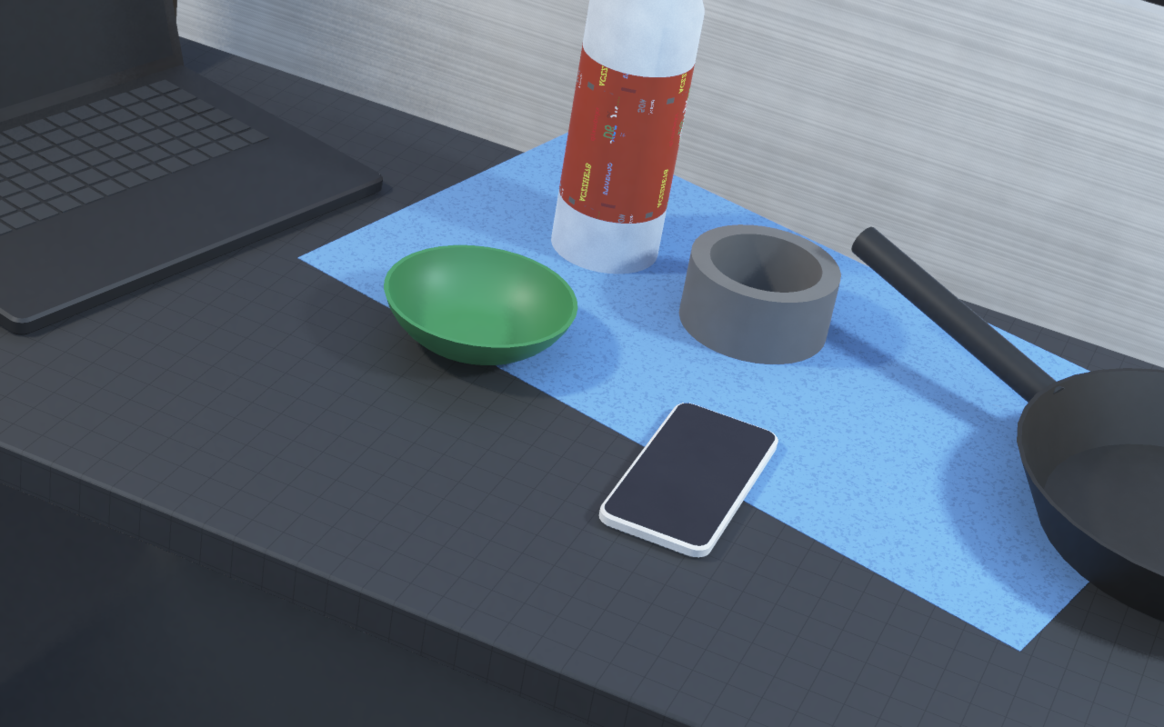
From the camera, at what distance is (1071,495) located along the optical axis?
1.346 metres

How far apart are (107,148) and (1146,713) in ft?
2.612

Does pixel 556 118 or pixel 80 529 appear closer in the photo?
pixel 556 118

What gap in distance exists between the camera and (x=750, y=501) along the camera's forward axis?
1.297 metres

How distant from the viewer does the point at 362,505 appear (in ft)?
4.060

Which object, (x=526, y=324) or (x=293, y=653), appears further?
(x=293, y=653)

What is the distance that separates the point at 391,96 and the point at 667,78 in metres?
0.709

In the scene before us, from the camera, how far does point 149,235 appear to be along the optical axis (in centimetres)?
143.0

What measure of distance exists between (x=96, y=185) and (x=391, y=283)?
0.234m

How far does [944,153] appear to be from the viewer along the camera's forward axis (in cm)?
188.7

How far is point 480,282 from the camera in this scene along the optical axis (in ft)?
4.711

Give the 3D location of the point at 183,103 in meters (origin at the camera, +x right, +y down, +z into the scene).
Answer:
(-0.292, -0.191, 1.596)

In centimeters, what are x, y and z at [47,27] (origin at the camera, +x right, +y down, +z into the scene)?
(-38.0, -23.9, 154.9)

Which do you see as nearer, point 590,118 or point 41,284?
point 41,284

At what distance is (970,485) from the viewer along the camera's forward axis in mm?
1346

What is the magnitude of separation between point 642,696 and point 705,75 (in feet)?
3.025

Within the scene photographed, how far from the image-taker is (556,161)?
1.631m
